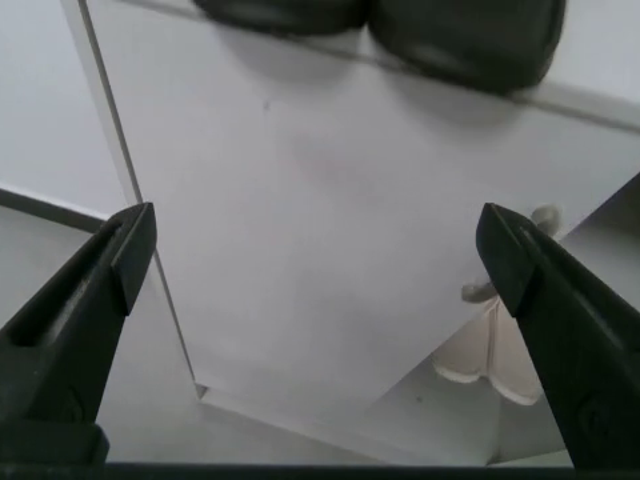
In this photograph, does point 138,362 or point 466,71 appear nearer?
point 466,71

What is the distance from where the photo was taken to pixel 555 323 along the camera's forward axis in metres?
0.10

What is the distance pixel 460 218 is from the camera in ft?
0.90

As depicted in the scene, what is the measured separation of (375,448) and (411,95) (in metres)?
0.82

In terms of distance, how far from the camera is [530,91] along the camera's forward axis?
200 mm

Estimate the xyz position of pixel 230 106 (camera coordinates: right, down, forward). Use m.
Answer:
(-0.050, -0.074, 0.237)

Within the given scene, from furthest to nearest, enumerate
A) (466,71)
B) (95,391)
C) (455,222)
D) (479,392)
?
(479,392) > (455,222) > (466,71) > (95,391)

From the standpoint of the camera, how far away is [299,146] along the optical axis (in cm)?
25.1

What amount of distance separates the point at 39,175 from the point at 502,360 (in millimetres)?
903

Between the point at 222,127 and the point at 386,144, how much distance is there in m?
0.09

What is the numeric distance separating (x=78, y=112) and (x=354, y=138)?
62.9cm

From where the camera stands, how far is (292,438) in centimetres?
86.0

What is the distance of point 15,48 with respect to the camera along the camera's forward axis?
613 mm

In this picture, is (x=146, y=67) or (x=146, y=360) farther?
(x=146, y=360)

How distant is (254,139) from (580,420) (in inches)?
8.26

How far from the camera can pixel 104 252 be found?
0.333 feet

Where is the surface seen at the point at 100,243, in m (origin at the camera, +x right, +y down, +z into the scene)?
(-0.054, 0.001, 0.104)

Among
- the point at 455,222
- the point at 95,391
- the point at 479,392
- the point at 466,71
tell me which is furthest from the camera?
the point at 479,392

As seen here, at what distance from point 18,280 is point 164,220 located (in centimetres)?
78.2

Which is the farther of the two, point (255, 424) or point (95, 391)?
point (255, 424)

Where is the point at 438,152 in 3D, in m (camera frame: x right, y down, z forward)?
(0.062, -0.047, 0.237)

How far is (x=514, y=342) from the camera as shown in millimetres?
607

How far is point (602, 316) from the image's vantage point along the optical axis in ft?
0.30
